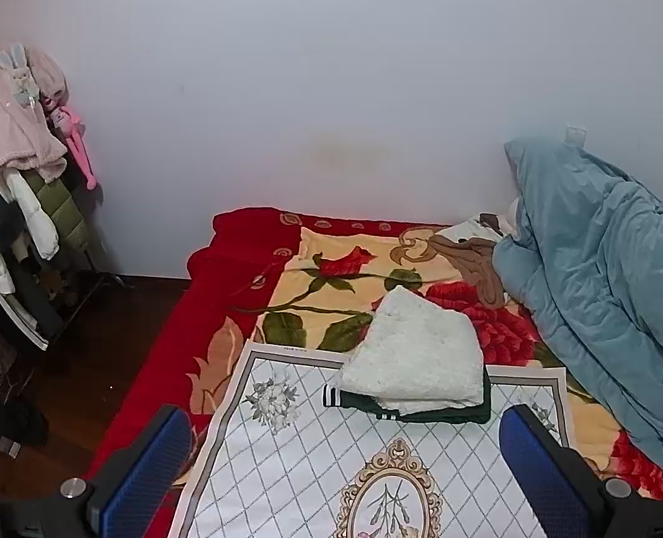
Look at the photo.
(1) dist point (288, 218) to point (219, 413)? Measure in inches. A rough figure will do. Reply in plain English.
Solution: Between point (288, 218) and point (219, 413), the distance is 29 in.
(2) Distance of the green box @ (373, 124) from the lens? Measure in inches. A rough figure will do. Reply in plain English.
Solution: I'd need a view that shows the green box, and this one doesn't.
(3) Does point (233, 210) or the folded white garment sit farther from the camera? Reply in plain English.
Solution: Of point (233, 210) and the folded white garment, the one sitting further away is point (233, 210).
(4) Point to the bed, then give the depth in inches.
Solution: (147, 374), 32 in
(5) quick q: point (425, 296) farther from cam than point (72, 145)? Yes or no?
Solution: no
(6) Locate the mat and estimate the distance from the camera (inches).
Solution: (277, 526), 21 in
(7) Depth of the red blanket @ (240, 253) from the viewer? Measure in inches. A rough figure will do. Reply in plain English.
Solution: Measured from the camera, the red blanket @ (240, 253) is 46 in away.
